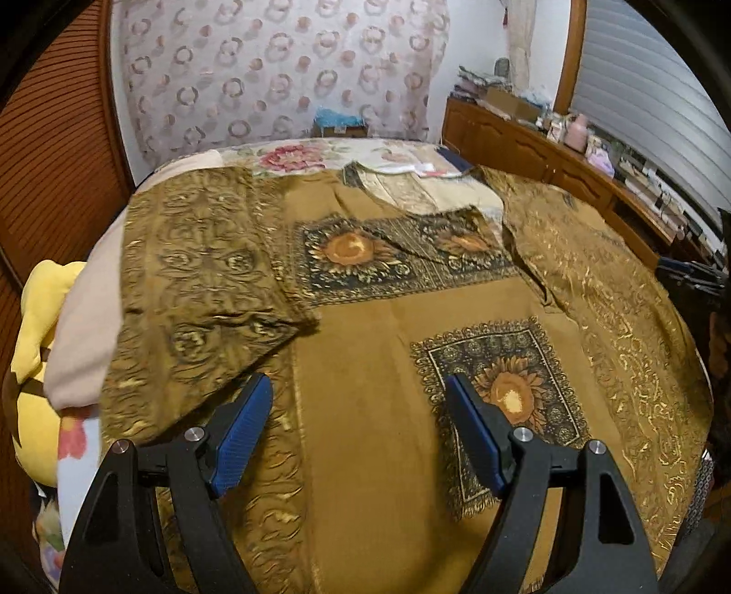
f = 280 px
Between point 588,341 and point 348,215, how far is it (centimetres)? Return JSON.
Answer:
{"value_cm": 21.2}
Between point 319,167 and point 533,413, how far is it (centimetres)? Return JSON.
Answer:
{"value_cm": 103.5}
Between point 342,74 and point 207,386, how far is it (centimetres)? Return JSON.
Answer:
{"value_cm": 201.0}
